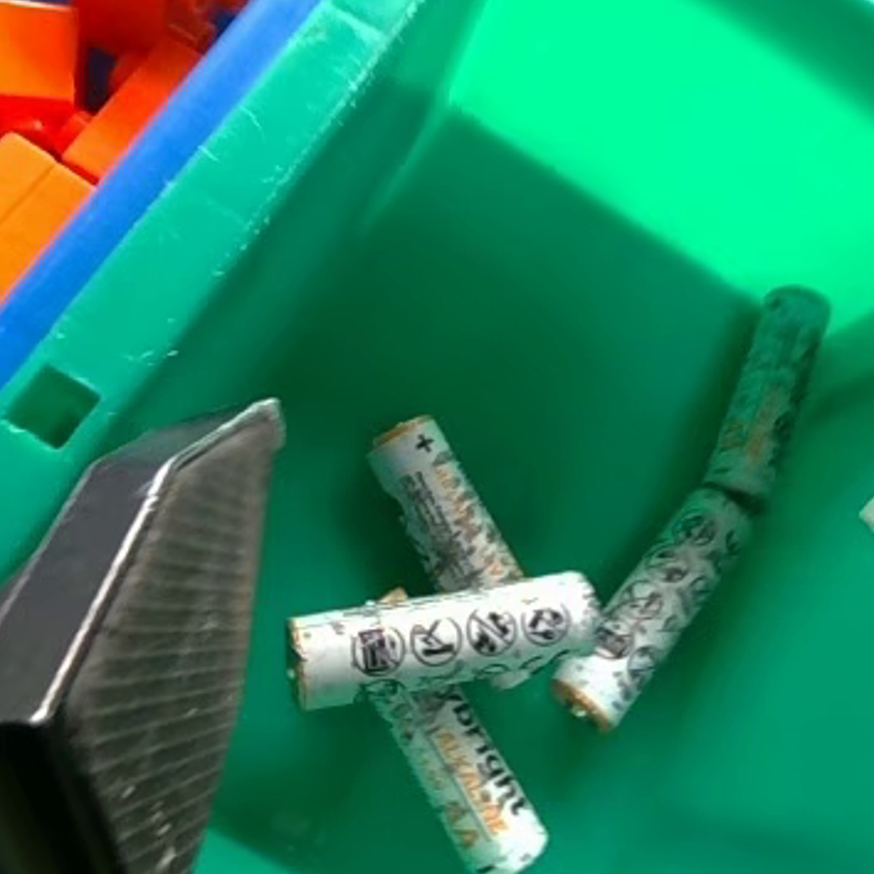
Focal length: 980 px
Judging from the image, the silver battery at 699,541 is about 5.1 centimetres long.
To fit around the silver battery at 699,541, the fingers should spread 1.3 centimetres.
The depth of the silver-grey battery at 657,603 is 18.0 centimetres.
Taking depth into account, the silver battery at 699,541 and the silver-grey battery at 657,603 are 1.5 centimetres apart.
